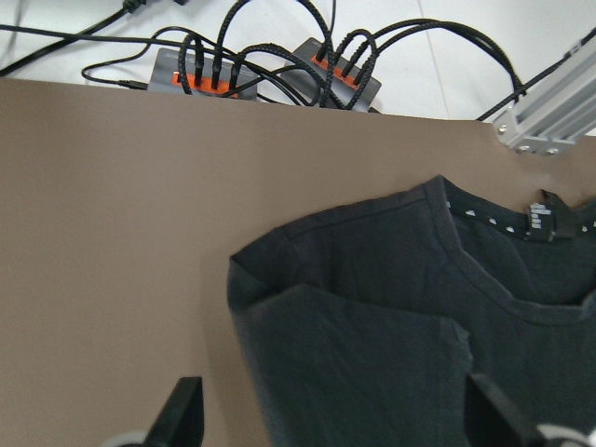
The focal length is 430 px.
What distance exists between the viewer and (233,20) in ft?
1.473

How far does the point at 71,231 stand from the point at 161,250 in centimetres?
5.5

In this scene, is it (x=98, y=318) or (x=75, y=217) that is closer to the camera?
(x=98, y=318)

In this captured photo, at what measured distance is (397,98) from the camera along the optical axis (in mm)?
450

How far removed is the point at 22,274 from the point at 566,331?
0.356 m

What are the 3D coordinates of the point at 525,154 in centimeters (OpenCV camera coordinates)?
(19.6, -6.2, 37.3)

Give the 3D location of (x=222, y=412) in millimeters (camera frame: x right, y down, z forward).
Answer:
(-41, 101, 235)

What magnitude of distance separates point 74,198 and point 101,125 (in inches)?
2.29

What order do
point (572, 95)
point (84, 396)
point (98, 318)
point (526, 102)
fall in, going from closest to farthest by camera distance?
point (84, 396)
point (98, 318)
point (572, 95)
point (526, 102)

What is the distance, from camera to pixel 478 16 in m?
0.514

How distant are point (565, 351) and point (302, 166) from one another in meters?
0.225

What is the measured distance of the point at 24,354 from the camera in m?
0.230

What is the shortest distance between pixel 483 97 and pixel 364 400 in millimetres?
366

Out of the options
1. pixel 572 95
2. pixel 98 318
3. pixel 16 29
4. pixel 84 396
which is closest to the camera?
pixel 84 396

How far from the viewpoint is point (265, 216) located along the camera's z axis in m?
0.296

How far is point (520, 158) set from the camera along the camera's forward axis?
36.9cm

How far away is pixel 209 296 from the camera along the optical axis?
0.264 meters

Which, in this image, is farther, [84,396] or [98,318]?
[98,318]

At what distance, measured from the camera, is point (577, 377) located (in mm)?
294

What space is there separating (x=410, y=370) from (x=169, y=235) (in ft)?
0.568

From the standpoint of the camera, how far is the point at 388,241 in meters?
0.310

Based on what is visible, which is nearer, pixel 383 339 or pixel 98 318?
pixel 98 318

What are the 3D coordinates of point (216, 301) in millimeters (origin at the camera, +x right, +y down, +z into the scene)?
(-50, 46, 263)
